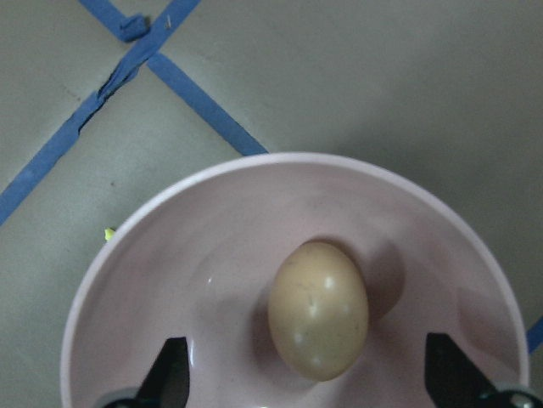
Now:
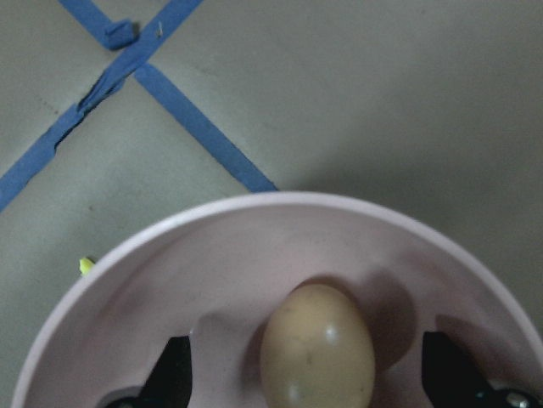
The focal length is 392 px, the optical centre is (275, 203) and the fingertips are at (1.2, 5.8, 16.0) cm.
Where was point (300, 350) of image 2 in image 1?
[302, 294]
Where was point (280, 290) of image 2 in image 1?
[283, 251]
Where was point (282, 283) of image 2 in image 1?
[285, 245]
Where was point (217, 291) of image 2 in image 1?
[227, 253]
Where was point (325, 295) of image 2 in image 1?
[324, 249]
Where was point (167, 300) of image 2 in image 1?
[184, 261]
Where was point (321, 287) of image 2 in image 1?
[321, 244]
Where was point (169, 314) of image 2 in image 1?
[185, 275]
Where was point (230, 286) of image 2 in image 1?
[238, 249]
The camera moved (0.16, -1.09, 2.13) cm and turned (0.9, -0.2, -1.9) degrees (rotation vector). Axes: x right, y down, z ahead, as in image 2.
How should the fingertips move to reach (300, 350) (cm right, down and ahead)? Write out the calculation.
Match in image 1: (302, 294)
Lens distortion: small
With the camera's turn undone = (302, 294) rotated by (-0.9, 0.2, 1.9) degrees = (300, 301)
Disparity in y = 301 − 350 = -49 px
Pixels from centre = 301 − 203 = 98 px
Depth = (focal length × move down − pixels from centre × move ahead) / disparity = (392 × (-1.09) − 98 × 2.13) / (-49) = (-427.28 − 208.74) / (-49) = -636.02 / (-49) = 13.0 cm
Right of the camera = (x − centre x) × depth / focal length = (300 − 275) × 13.0 / 392 = 0.8 cm
Down from the camera = (y − centre y) × depth / focal length = (350 − 203) × 13.0 / 392 = 4.9 cm
From the fingertips = (right, down, depth) − fingertips = (0.8, 4.9, 13.0) − (1.2, 5.8, 16.0) = (-0.4, -0.9, -3.0) cm
Between the fingers? maybe
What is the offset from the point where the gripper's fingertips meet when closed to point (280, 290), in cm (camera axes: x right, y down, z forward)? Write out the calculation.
Match in image 1: (283, 251)
Lens distortion: small
With the camera's turn undone = (283, 251) rotated by (-0.9, 0.2, 1.9) degrees = (283, 258)
Disparity in y = 258 − 290 = -32 px
Pixels from centre = 258 − 203 = 55 px
Depth = (focal length × move down − pixels from centre × move ahead) / disparity = (392 × (-1.09) − 55 × 2.13) / (-32) = (-427.28 − 117.15) / (-32) = -544.43 / (-32) = 17.0 cm
Right of the camera = (x − centre x) × depth / focal length = (280 − 275) × 17.0 / 392 = 0.2 cm
Down from the camera = (y − centre y) × depth / focal length = (290 − 203) × 17.0 / 392 = 3.8 cm
From the fingertips = (right, down, depth) − fingertips = (0.2, 3.8, 17.0) − (1.2, 5.8, 16.0) = (-1.0, -2.0, 1.0) cm
Between the fingers? no
